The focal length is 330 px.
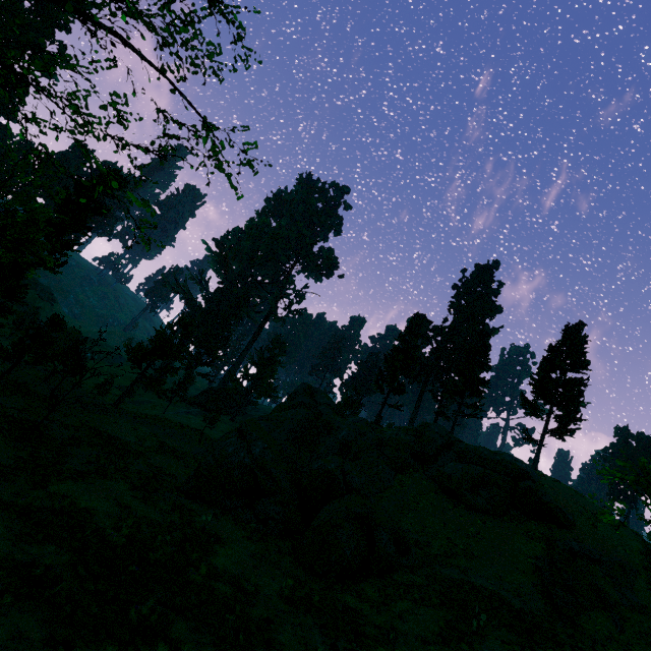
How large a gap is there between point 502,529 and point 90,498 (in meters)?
22.1

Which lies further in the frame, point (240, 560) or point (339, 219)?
point (339, 219)

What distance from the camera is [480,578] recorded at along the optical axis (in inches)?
661

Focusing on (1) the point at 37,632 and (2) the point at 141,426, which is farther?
(2) the point at 141,426

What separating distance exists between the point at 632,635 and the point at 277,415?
1030 inches

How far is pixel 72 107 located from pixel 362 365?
2621 inches

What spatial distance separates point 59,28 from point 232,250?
46.7 m

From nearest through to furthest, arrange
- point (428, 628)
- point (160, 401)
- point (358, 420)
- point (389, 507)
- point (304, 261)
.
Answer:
point (428, 628) → point (389, 507) → point (358, 420) → point (160, 401) → point (304, 261)

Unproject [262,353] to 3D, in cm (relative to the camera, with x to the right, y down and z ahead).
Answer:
(-1086, 486, 5653)

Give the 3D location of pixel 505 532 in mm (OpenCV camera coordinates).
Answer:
(10962, 12639, 19875)

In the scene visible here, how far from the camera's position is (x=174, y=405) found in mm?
54688

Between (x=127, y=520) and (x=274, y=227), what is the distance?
71794mm

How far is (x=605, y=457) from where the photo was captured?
70562 mm

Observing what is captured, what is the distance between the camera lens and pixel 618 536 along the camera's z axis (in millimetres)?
20281

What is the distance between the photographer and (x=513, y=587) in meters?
16.7

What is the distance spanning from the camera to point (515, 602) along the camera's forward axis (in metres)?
15.5

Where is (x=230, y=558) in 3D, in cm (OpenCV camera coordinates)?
(-370, 908, 1266)

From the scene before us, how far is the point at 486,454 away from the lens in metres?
24.9

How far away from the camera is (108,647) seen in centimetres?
587

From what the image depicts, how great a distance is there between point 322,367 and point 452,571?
62.9 metres

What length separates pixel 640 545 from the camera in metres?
20.5

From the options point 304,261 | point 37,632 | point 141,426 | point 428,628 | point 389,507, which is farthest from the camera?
point 304,261

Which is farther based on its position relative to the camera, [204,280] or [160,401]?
[204,280]
